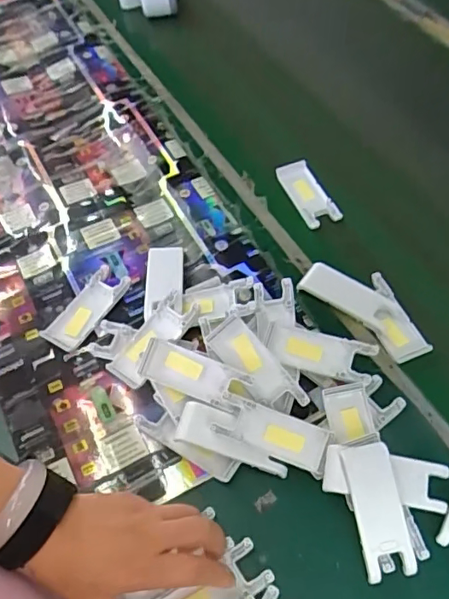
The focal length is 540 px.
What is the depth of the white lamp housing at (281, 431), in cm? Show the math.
Endpoints: (234, 419), (325, 455)
Actual size: about 8.5 cm
Apparent size = sqrt((325 - 234)^2 + (455 - 419)^2) = 98 px
Depth = focal length * actual size / apparent size = 540 * 8.5 / 98 = 46.8 cm
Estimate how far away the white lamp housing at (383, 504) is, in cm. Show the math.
Endpoints: (349, 446), (380, 582)
Actual size: about 11.2 cm
Apparent size = sqrt((380 - 349)^2 + (582 - 446)^2) = 139 px
Depth = focal length * actual size / apparent size = 540 * 11.2 / 139 = 43.5 cm
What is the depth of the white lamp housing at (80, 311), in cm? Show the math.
Endpoints: (126, 276), (59, 348)
Actual size: about 10.6 cm
Apparent size = sqrt((126 - 59)^2 + (348 - 276)^2) = 98 px
Depth = focal length * actual size / apparent size = 540 * 10.6 / 98 = 58.4 cm
